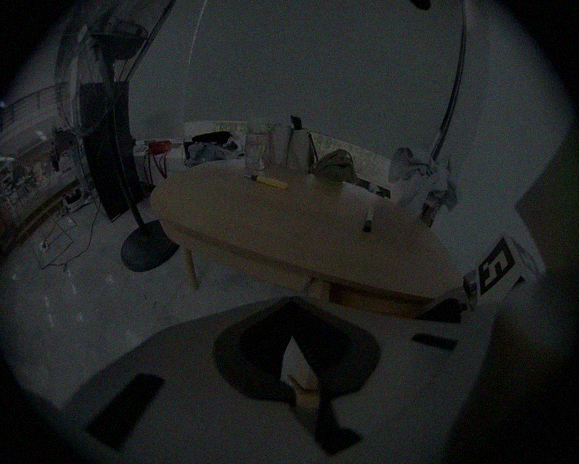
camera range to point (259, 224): 24.2 centimeters
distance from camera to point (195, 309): 45.0 centimeters
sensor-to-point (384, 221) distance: 35.8 centimeters
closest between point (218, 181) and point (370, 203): point (218, 181)
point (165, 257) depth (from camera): 57.0 centimeters
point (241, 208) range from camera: 26.9 centimeters
